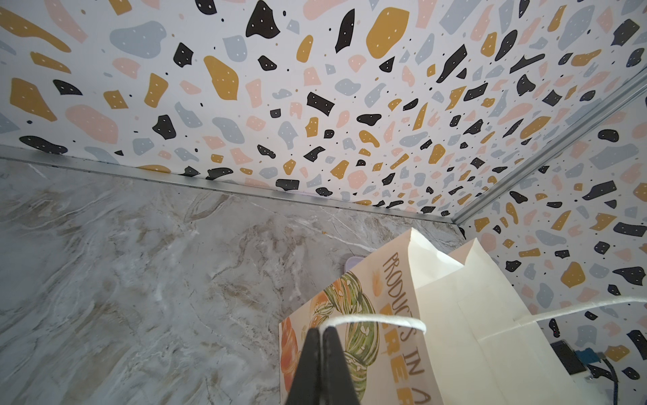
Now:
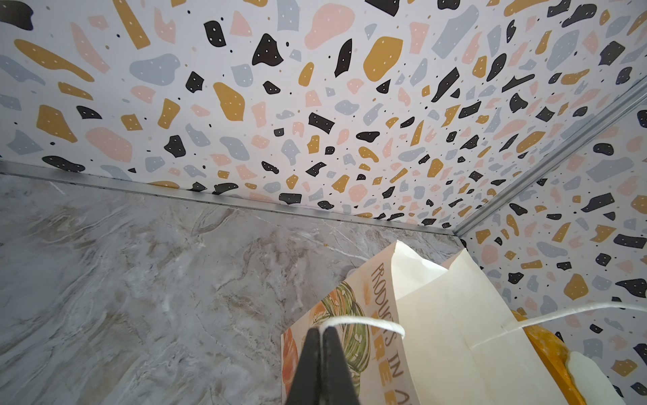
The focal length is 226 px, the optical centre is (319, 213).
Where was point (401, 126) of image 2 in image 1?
[404, 108]
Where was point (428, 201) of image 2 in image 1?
[428, 189]
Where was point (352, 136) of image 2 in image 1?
[352, 119]
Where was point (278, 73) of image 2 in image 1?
[274, 46]
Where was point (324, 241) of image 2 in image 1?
[323, 228]
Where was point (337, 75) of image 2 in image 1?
[337, 50]
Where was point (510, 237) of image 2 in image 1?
[509, 225]
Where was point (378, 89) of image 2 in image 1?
[381, 67]
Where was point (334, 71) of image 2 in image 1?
[335, 46]
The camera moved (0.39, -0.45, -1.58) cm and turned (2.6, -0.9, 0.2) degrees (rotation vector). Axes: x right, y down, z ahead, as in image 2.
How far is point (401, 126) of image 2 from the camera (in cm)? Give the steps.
Same point in image 1: (404, 108)
Lens distortion: small, but non-square pixels can throw off triangulation
Estimated depth ≈ 47.4 cm
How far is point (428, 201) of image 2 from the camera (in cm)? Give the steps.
Same point in image 1: (428, 189)
Lens distortion: small
Corrected for the turn = (428, 189) rotated by (-2.6, 0.9, -0.2) degrees = (432, 199)
Parallax in x = 432 - 428 = 4 px, too small to triangulate
Estimated depth ≈ 69.3 cm
